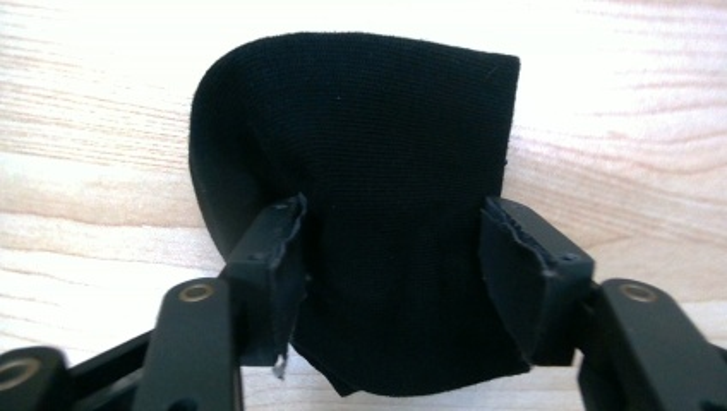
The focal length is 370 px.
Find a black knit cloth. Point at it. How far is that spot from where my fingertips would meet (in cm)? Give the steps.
Where the fingertips would meet: at (392, 226), depth ~ 11.2 cm
Black knit cloth: at (357, 120), depth ~ 8.5 cm
Forward = object depth - fingertip depth = 8.5 - 11.2 = -2.7 cm
Right of the fingertips ~ -1.0 cm
Down from the fingertips ~ -2.6 cm
Straight-line distance = sqrt(forward**2 + right**2 + down**2) = sqrt((-2.7)**2 + (-1.0)**2 + (-2.6)**2) = 3.9 cm
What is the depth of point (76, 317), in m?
0.12
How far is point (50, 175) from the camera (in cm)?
11.2
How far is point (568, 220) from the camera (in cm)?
11.4
